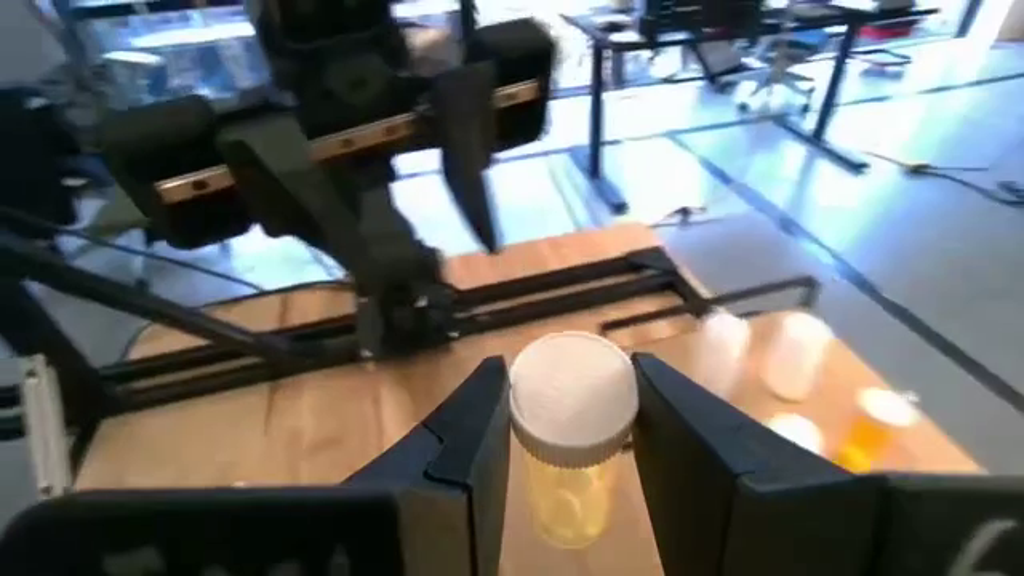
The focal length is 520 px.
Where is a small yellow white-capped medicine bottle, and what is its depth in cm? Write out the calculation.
Position in the image: (573, 402)
Endpoints: (520, 442), (626, 437)
Apparent span = √((626 - 520)² + (442 - 437)²) = 106 px
Physical span ≈ 1.8 cm
Distance from the camera = focal length × physical span / apparent span = 520 × 1.8 / 106 = 8.8 cm
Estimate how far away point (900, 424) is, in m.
0.294
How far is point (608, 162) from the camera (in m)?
2.941
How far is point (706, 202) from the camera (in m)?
2.538
